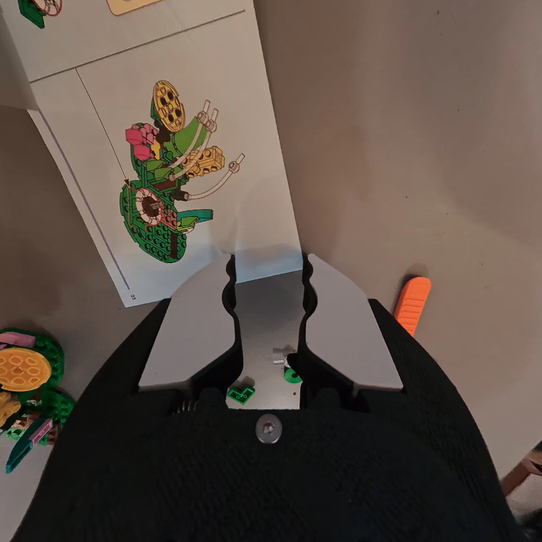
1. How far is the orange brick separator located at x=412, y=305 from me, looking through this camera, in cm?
about 15.2 centimetres
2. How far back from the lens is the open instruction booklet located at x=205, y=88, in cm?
about 11.8 centimetres
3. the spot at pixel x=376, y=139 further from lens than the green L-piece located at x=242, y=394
no
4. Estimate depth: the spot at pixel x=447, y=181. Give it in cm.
about 13.3 centimetres
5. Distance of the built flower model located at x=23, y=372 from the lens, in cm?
about 14.0 centimetres
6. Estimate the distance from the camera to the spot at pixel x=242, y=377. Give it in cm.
about 17.9 centimetres
